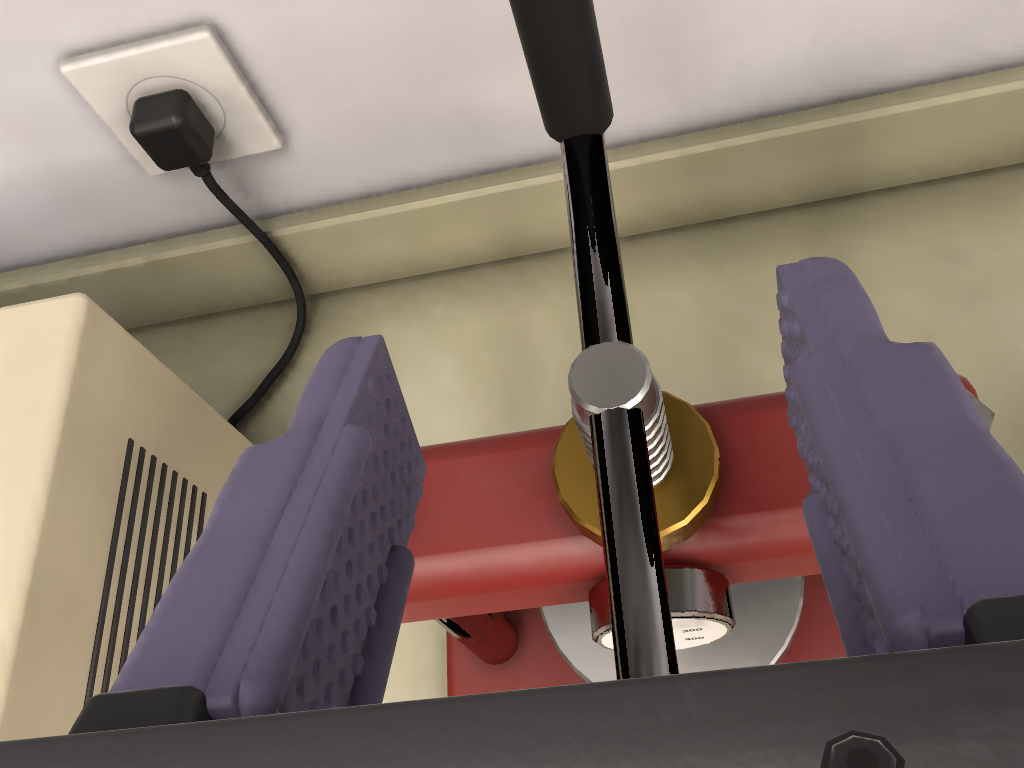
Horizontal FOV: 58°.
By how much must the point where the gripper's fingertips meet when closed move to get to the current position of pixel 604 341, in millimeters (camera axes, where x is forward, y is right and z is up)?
(92, 12, 10)

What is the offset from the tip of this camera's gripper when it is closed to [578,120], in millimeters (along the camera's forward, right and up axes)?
(124, 7, 77)

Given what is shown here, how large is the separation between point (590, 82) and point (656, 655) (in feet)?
0.522

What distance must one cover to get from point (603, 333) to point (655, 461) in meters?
0.044

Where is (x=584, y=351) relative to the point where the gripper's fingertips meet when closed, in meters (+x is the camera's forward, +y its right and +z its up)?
(0.093, 0.007, 0.007)

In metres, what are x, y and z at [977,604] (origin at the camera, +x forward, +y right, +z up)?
(0.076, 0.038, -0.018)

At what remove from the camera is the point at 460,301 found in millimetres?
607

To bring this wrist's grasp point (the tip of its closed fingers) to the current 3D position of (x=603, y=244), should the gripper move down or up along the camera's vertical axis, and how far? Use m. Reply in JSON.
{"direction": "up", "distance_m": 0.038}

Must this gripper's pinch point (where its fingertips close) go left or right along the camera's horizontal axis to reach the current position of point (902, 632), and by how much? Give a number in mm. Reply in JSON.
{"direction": "right", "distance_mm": 21}

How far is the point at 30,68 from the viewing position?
0.478 meters

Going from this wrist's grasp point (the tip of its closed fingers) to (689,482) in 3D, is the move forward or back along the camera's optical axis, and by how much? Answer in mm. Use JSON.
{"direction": "forward", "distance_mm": 127}

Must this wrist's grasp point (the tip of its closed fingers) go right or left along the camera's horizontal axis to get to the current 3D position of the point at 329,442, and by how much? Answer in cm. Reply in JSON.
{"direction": "left", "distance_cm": 3.7}

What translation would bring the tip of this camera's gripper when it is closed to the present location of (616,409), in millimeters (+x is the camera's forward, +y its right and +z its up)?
(82, 14, -8)

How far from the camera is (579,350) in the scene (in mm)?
569

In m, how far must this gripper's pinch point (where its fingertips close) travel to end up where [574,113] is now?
0.144

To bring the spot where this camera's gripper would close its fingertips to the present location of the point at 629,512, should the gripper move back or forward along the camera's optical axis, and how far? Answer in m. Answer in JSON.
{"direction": "forward", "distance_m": 0.068}

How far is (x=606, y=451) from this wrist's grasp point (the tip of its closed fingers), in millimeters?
81

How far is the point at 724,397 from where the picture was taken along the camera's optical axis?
53.2 cm

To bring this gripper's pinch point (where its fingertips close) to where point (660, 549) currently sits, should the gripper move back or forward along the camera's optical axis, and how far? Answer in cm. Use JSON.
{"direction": "forward", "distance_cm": 6.8}
